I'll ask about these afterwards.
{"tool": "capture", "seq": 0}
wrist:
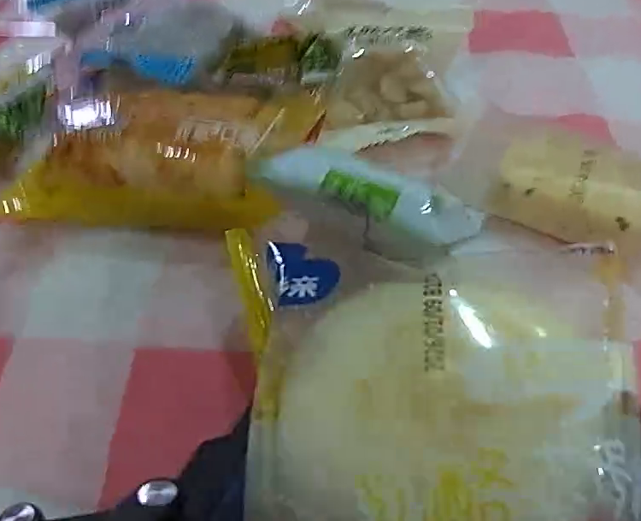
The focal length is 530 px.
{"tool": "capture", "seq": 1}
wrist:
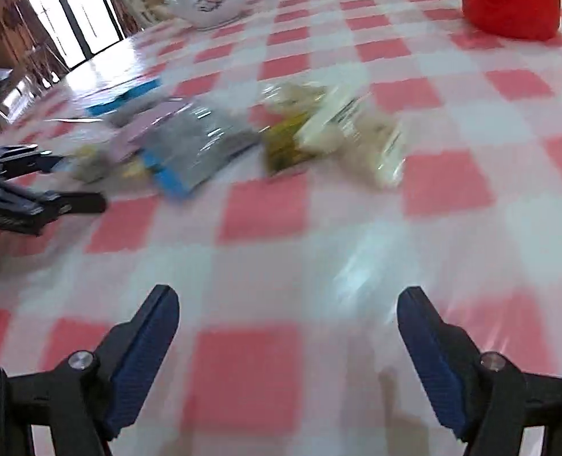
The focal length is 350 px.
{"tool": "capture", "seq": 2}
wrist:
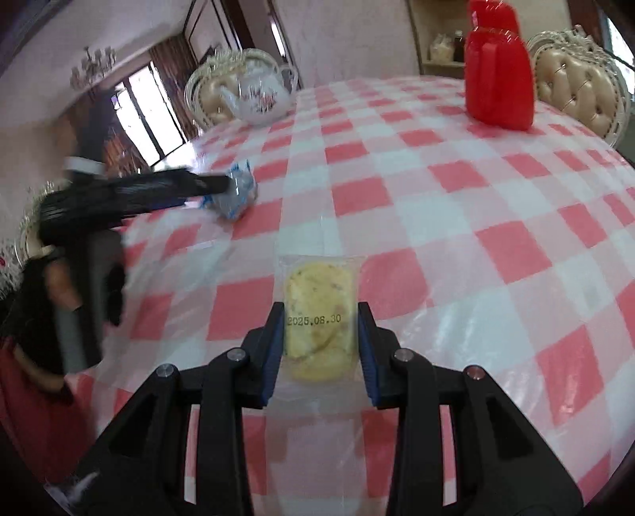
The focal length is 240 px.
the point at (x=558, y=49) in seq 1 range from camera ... 26.2 cm
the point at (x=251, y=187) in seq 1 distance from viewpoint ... 23.6 cm
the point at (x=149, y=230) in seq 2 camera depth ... 32.1 cm
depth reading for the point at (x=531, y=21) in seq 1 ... 26.3 cm
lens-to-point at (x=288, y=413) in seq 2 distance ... 11.7 cm
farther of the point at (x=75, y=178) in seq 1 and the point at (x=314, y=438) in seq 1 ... the point at (x=75, y=178) in seq 1
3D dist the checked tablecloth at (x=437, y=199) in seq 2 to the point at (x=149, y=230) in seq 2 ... 40.0 cm
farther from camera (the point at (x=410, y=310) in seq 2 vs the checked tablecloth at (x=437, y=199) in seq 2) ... the checked tablecloth at (x=437, y=199) in seq 2
